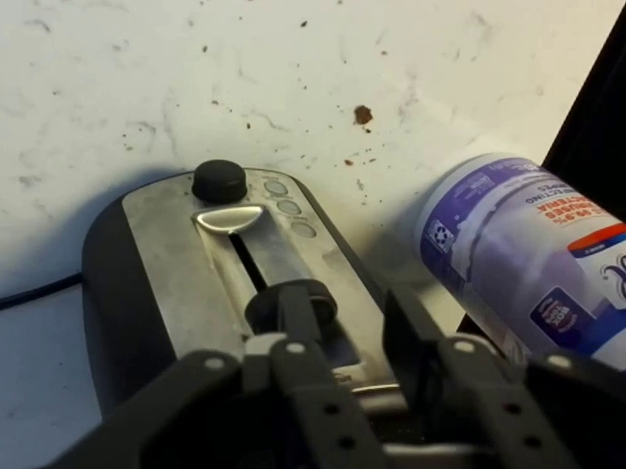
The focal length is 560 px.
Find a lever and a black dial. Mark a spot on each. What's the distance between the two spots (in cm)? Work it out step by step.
Lever: at (263, 309), depth ~ 22.8 cm
Black dial: at (219, 183), depth ~ 28.5 cm
Gap in the image plane ~ 6.4 cm
Depth gap = 28.5 - 22.8 = 5.7 cm
Distance = sqrt(gap in the image plane**2 + depth gap**2) = sqrt(6.4**2 + 5.7**2) = 8.6 cm
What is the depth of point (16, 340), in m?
0.365
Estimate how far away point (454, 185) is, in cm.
39.4
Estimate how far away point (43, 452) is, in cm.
44.1
